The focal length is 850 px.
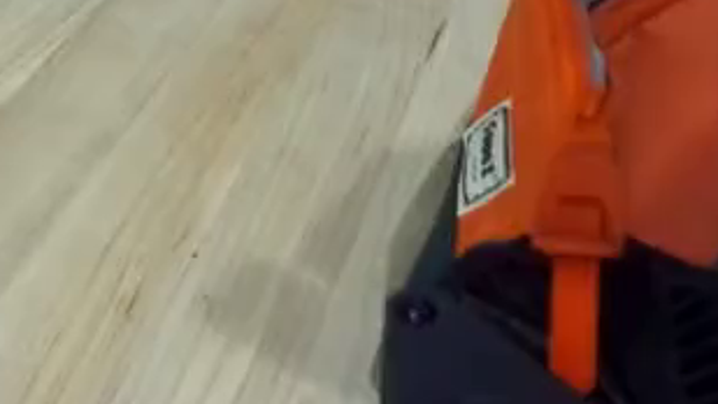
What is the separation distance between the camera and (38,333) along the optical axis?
0.787ft

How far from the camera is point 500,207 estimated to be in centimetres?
19.3

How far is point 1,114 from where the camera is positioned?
11.87 inches

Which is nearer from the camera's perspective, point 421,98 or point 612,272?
point 612,272

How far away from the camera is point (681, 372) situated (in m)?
0.149

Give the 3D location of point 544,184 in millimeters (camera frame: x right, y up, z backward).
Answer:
(38, 4, -174)

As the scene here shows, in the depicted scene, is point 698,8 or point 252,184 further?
point 252,184

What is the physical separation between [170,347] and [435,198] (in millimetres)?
104

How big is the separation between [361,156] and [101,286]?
0.332 ft

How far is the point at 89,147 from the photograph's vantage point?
0.966ft

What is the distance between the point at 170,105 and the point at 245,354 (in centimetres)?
11.3

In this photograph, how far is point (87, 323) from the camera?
0.244 meters

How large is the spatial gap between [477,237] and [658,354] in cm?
5.6

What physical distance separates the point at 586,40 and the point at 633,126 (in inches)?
1.55

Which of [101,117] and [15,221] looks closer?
[15,221]

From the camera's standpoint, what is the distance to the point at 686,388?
0.145 m

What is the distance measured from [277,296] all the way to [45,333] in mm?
67

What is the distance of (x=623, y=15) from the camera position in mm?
233

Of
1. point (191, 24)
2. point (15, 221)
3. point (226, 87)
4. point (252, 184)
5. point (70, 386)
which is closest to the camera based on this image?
point (70, 386)

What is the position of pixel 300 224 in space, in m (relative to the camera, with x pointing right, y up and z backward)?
(-0.019, -0.007, -0.278)

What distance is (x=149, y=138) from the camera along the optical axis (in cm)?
30.0

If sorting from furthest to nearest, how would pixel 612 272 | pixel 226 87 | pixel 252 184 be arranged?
pixel 226 87 > pixel 252 184 > pixel 612 272

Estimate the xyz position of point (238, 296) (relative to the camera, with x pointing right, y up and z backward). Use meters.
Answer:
(-0.036, -0.028, -0.255)
